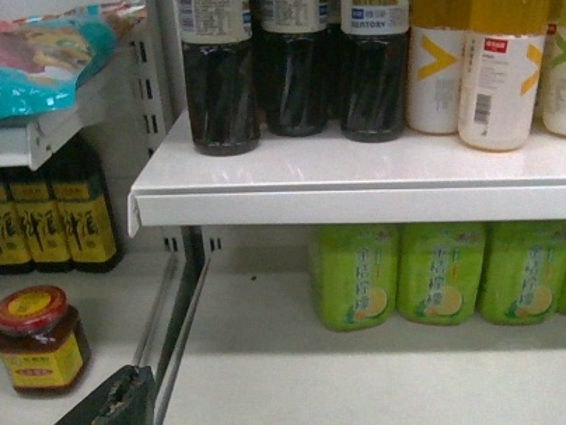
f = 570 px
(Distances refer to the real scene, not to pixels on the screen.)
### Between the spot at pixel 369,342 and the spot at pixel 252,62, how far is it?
Roughly 14.1 inches

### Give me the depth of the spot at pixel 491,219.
Roughly 18.2 inches

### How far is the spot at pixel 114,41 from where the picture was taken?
Roughly 26.1 inches

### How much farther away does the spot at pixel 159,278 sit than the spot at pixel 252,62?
Roughly 12.6 inches

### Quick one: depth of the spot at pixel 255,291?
Roughly 31.2 inches

